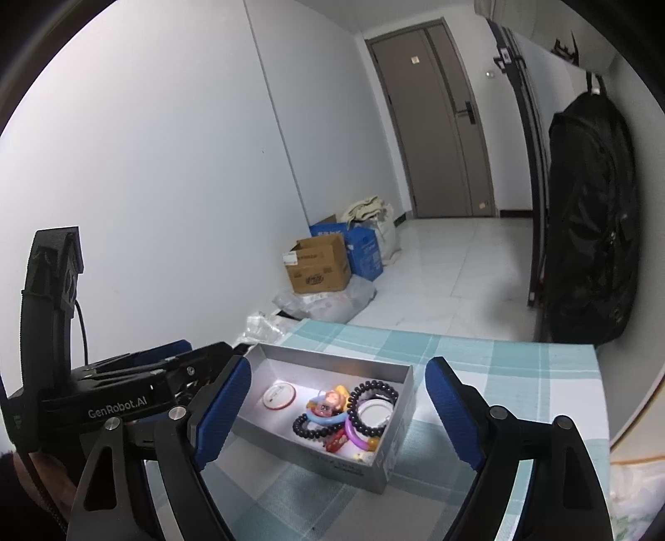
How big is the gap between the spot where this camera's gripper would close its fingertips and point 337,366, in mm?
118

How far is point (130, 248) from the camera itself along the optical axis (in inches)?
26.27

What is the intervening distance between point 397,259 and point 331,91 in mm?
1312

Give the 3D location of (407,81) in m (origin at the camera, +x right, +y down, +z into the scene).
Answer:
(0.622, -1.911, 1.721)

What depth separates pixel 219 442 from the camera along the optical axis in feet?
0.23

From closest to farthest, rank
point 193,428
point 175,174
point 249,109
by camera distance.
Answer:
point 193,428, point 175,174, point 249,109

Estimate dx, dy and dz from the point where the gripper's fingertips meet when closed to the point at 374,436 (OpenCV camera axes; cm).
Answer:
(2.9, 8.8, 6.1)

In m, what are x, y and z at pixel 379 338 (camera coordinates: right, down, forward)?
(0.054, 0.067, 0.339)

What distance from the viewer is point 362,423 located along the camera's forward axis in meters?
0.20

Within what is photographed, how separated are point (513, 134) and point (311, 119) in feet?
5.41

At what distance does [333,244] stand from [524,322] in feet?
2.83

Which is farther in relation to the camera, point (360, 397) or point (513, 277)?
point (513, 277)

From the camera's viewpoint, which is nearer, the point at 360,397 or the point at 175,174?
the point at 360,397

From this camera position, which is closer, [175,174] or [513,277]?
[175,174]

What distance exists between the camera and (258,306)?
1.15 m

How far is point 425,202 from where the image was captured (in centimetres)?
230.9

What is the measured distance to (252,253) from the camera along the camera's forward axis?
43.52 inches

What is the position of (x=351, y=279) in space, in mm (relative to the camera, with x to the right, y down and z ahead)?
(58, -46, 1245)

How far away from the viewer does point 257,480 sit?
0.593ft

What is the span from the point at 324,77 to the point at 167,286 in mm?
1668

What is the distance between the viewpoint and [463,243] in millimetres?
1622

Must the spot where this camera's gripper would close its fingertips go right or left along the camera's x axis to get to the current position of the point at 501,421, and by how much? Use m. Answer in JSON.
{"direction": "right", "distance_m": 0.051}

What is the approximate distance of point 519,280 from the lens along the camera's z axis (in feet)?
3.45

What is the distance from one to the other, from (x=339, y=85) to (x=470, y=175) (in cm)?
135.7

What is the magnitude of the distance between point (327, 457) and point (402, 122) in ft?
8.43

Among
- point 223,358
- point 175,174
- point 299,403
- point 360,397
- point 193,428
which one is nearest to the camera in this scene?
point 193,428

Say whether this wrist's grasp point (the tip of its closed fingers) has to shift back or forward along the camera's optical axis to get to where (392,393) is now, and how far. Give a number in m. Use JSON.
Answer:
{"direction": "forward", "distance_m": 0.084}
